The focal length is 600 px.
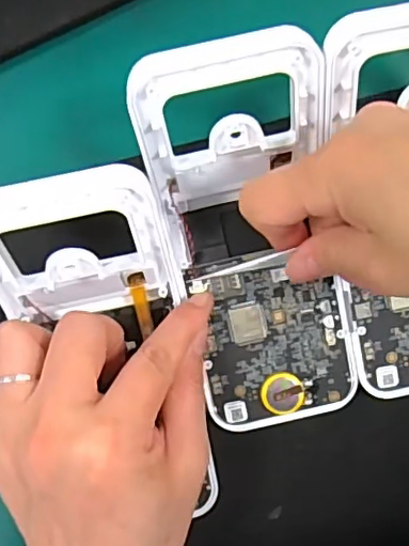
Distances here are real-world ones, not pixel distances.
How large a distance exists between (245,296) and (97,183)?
90 millimetres

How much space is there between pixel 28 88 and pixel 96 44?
0.125 ft

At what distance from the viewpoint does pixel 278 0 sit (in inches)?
11.69

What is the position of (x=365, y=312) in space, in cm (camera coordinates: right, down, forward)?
(7.7, 1.9, 28.5)

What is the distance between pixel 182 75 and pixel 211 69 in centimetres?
1.2

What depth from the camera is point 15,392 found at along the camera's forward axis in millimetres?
240

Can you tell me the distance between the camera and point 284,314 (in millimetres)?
283

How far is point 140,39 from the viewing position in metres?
0.29

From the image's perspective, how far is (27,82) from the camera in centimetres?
28.9

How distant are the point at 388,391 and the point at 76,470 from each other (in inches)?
6.00

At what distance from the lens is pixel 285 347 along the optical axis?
284 mm

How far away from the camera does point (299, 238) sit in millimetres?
257

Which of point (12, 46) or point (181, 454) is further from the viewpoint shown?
point (12, 46)

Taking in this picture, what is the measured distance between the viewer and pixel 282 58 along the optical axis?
0.763ft

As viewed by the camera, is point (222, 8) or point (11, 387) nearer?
point (11, 387)

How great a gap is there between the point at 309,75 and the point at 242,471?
0.616ft

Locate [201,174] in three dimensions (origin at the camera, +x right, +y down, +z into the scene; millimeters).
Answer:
(-1, -43, 266)

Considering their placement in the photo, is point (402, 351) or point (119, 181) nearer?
point (119, 181)

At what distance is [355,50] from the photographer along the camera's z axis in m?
0.23

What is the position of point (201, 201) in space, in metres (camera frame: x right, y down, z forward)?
(-0.001, -0.033, 0.284)

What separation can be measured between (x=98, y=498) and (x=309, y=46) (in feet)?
0.62
